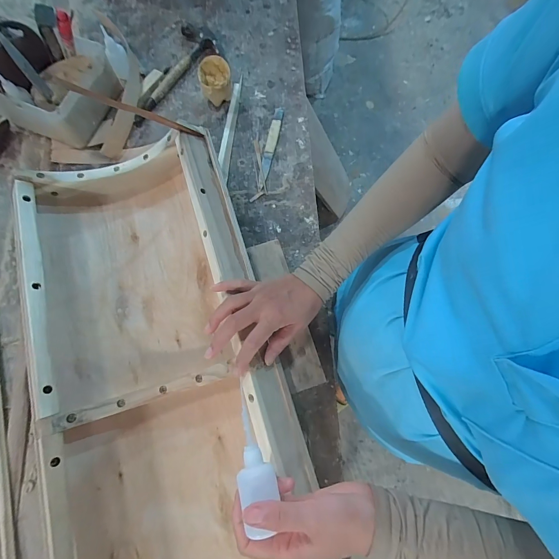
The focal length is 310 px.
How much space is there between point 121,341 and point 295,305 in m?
0.271

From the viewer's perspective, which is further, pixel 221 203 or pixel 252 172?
pixel 252 172

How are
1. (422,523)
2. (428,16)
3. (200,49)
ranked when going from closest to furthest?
(422,523), (200,49), (428,16)

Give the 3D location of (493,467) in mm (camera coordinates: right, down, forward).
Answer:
(139, 122, 199)

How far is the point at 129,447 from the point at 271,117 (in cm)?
57.9

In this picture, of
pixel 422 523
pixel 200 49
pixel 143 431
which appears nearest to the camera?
pixel 422 523

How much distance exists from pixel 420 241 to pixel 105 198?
49.2cm

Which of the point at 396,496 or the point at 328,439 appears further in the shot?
the point at 328,439

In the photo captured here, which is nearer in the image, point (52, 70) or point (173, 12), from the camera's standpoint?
point (52, 70)

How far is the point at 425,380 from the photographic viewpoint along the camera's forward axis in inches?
10.21

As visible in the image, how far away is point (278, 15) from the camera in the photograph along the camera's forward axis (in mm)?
634

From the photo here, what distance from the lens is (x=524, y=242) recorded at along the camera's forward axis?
0.561 feet

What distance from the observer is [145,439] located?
413 millimetres

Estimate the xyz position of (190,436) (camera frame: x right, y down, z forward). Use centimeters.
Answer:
(-12.1, 21.4, 41.6)

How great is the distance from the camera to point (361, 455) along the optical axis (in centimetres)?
117.5

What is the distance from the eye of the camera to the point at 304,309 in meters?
0.368

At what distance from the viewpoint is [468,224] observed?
0.212m

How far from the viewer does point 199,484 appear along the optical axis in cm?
40.4

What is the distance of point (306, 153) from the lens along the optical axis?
0.551 meters

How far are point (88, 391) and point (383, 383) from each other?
379 mm

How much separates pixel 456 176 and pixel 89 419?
1.674ft

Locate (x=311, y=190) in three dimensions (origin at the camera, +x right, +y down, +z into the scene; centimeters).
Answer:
(5.6, -15.4, 53.0)

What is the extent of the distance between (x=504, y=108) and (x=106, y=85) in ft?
1.970
